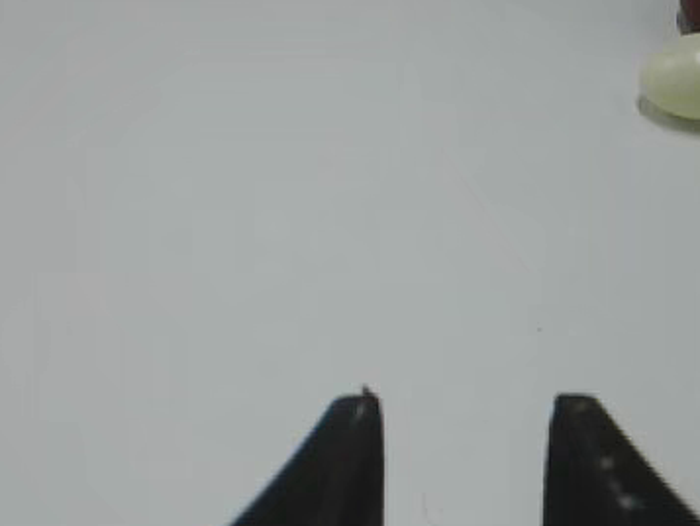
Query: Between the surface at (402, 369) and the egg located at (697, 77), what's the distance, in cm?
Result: 21.1 centimeters
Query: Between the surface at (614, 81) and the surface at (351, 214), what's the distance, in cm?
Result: 17.0 centimeters
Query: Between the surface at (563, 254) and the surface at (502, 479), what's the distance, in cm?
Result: 11.4 centimeters
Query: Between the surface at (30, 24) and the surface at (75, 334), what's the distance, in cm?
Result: 22.3 centimeters
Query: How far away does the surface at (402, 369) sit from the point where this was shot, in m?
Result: 0.388 meters
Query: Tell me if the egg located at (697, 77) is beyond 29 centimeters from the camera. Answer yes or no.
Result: yes
